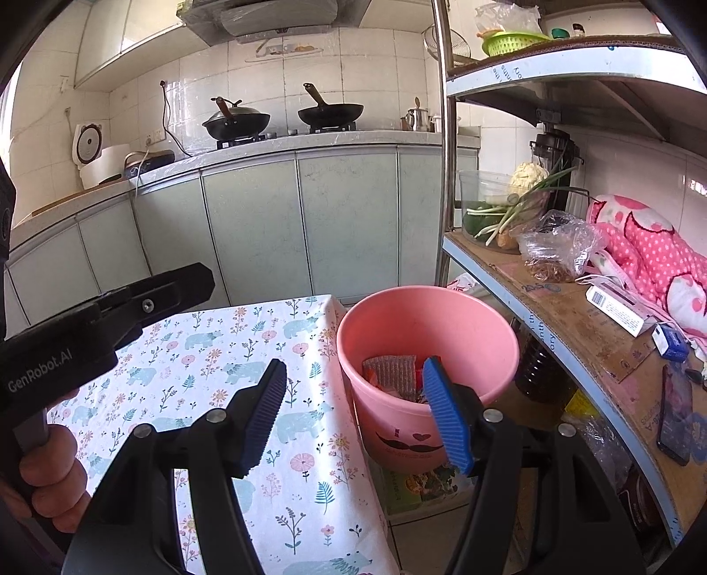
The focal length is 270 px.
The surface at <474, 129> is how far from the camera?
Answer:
It's roughly 96.5 cm from the lens.
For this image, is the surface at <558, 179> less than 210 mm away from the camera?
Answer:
nope
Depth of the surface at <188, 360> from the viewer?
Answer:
Approximately 34.1 cm.
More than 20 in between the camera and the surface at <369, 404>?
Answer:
nope
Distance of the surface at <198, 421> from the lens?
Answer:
The camera is 6.9 cm from the surface at <198, 421>.
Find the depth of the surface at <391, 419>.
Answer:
Estimated at 26.4 cm.
